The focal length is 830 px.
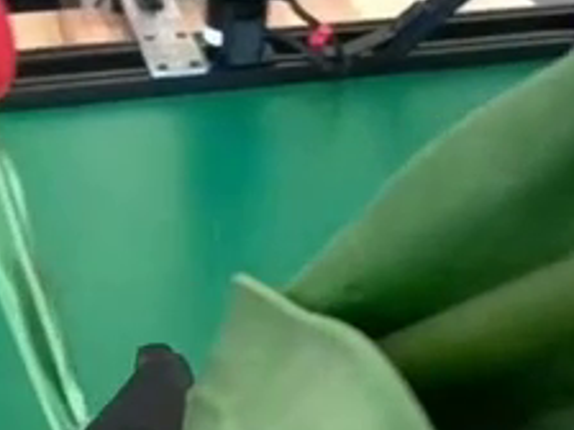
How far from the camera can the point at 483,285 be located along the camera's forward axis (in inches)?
3.37

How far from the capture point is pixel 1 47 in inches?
7.78

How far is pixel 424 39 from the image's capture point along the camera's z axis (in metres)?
0.82

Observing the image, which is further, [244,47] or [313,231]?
[244,47]

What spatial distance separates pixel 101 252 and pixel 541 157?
1.691ft

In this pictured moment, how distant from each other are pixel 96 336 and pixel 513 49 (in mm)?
518

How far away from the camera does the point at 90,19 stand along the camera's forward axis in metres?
0.82

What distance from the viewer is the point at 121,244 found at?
58.0 centimetres

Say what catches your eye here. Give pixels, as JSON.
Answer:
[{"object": "broad green leaf", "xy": [454, 408]}]

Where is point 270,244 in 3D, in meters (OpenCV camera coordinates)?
(-0.014, 0.021, 0.601)

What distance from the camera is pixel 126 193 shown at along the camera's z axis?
626 millimetres

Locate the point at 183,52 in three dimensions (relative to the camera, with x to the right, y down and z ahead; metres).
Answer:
(-0.096, -0.148, 0.756)

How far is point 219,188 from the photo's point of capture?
0.64 m

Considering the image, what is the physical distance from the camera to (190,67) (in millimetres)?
740

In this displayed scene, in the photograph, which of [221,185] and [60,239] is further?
[221,185]

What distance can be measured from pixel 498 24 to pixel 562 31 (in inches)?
2.34

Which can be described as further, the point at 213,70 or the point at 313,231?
the point at 213,70

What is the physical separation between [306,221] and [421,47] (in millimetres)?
268
